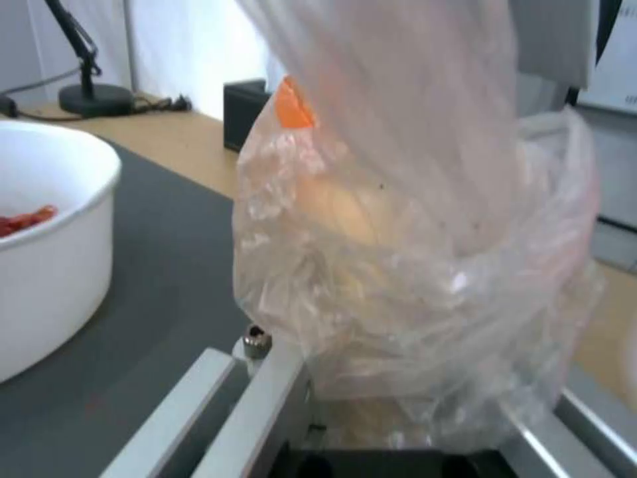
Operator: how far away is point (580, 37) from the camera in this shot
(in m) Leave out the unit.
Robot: 1.162
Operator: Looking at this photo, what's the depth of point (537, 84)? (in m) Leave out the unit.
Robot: 2.256
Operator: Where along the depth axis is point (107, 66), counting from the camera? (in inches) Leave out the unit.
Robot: 34.7
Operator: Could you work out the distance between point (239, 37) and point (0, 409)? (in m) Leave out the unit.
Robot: 0.658
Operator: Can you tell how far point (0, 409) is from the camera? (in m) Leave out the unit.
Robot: 0.234
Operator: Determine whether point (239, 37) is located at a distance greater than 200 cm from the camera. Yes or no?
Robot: no
